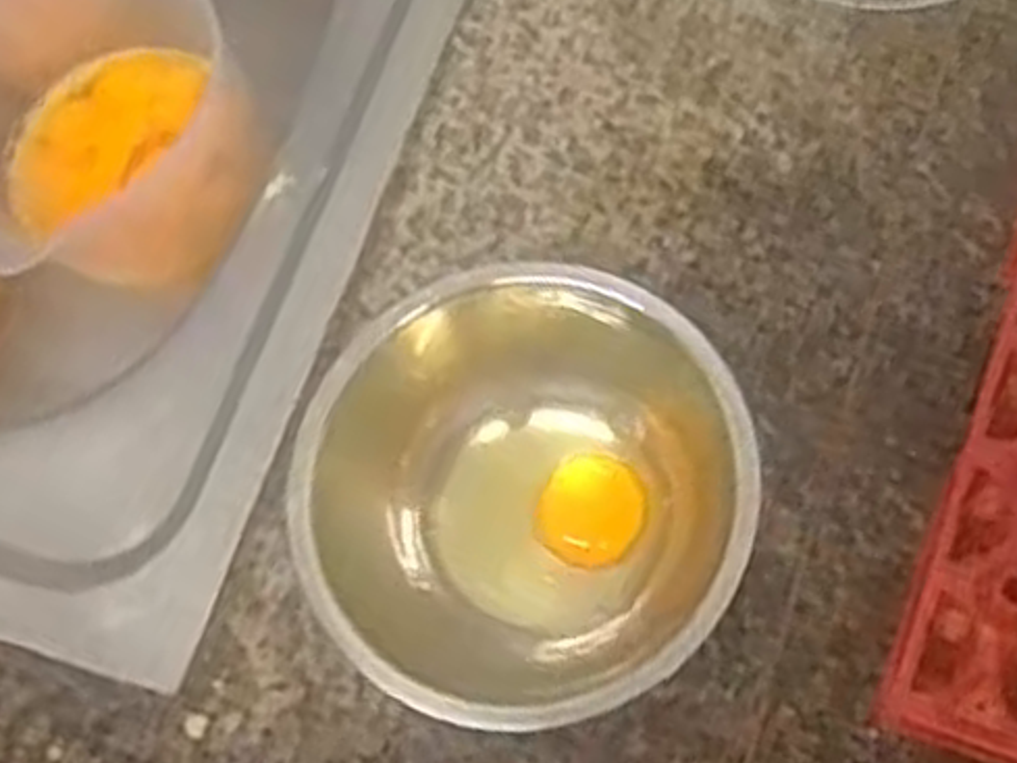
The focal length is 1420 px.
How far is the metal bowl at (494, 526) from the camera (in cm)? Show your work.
Endpoints: (286, 496), (762, 496)
True size ~ 18.5 cm
Size in pixels = 762 - 286 = 476 px
Depth = focal length * true size / size in pixels = 1420 * 18.5 / 476 = 55.2 cm
